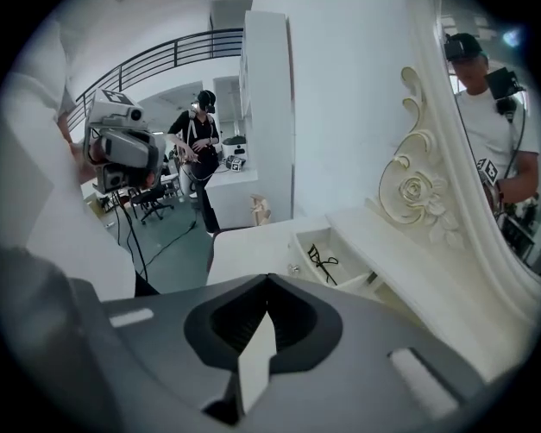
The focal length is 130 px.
Of the two, the spot at pixel (177,188) and the spot at pixel (167,216), which one is farther back? Answer in a sentence.
Answer:
Depth comparison of the spot at pixel (177,188) and the spot at pixel (167,216): the farther is the spot at pixel (177,188).
Compare the depth of the spot at pixel (208,237) and the spot at pixel (273,262). Which is farther? Answer in a sentence.
Answer:
Between the spot at pixel (208,237) and the spot at pixel (273,262), the one lying at greater depth is the spot at pixel (208,237).
Depth check: which is nearer the camera, the spot at pixel (353,221) or the spot at pixel (151,208)? Answer in a sentence.
Answer:
Comparing the spot at pixel (353,221) with the spot at pixel (151,208), the nearer to the camera is the spot at pixel (353,221).
Work out how far the spot at pixel (329,134) is from the camera's viewpoint. Answer in a sentence.
Answer:
The spot at pixel (329,134) is at a depth of 1.5 ft.
Tell me the distance between the spot at pixel (353,221) and the spot at pixel (329,134). Answer in a sentence.
Answer:
The spot at pixel (329,134) lies at a distance from the spot at pixel (353,221) of about 1.3 ft.
